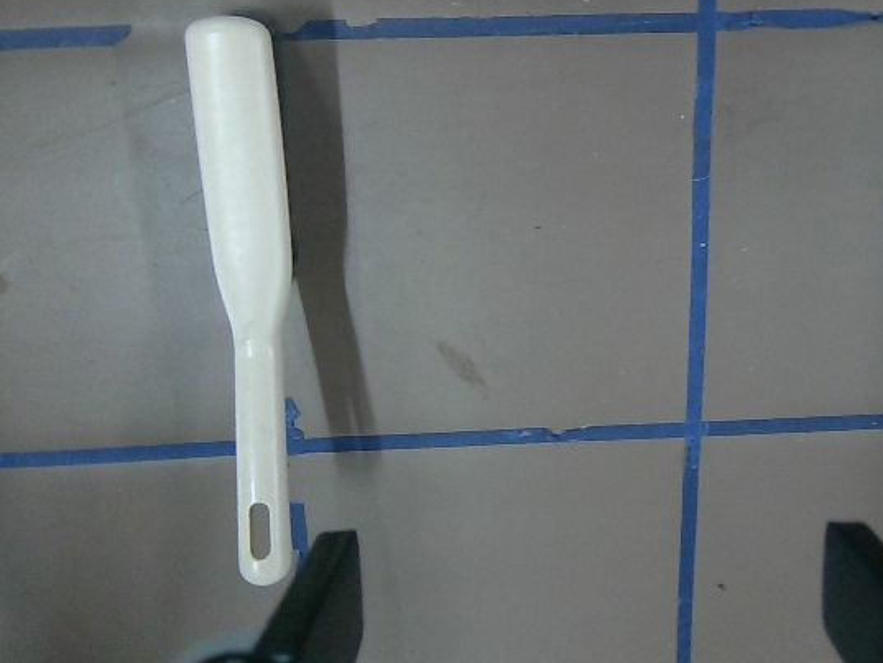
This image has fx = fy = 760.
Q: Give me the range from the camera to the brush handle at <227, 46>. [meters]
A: Approximately 0.350 m.
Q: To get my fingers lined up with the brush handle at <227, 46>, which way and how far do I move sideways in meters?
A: Left by 0.151 m.
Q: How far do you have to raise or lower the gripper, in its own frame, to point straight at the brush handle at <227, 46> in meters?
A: Up by 0.137 m.
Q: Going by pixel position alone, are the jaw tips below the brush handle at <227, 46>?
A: Yes.
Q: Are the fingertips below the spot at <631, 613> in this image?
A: No.
